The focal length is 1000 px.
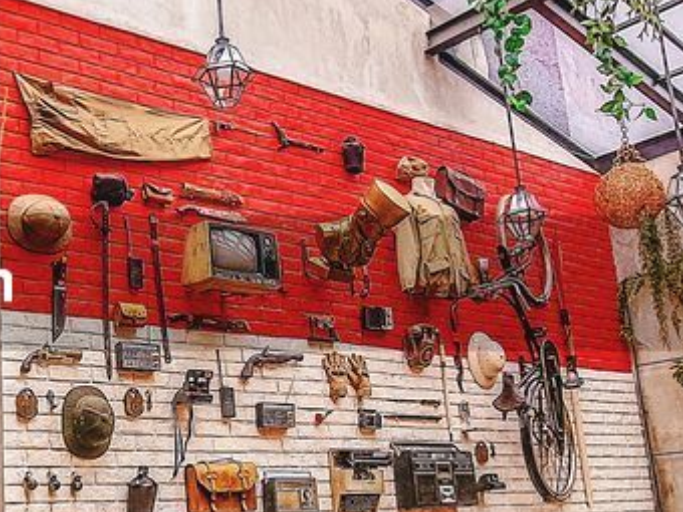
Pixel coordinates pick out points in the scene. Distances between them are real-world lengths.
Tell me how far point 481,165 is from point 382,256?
1666 mm

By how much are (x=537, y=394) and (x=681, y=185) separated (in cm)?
177

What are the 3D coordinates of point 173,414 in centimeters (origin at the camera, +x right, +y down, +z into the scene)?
(-95, 86, 531)

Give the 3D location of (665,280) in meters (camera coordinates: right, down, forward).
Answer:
(2.51, 0.21, 8.63)

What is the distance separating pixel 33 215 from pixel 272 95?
2.30m

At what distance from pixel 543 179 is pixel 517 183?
3.40 feet

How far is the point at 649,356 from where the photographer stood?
8757 millimetres

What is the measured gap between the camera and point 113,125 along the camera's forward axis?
552 centimetres

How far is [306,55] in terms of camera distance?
23.1 ft

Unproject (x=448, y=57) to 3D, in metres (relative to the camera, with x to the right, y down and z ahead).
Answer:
(0.75, -1.56, 8.16)

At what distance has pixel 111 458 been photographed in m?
4.96

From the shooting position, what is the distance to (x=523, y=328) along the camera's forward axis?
785 cm

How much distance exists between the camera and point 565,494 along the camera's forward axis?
7.57 meters

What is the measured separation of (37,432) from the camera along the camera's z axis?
4674mm

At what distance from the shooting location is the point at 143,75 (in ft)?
19.4

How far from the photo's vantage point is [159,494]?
509cm

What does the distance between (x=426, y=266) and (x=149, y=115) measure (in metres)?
2.19

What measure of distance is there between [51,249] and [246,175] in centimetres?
169
